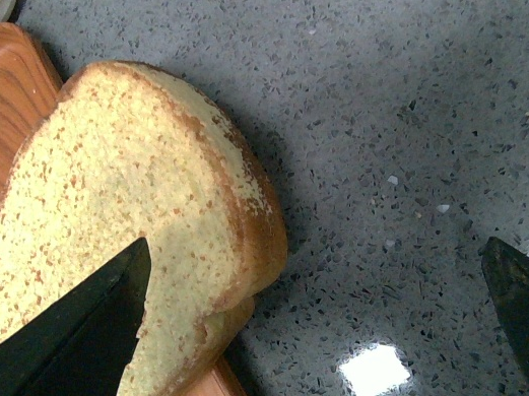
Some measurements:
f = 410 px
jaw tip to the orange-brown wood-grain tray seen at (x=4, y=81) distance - 19.4 centimetres
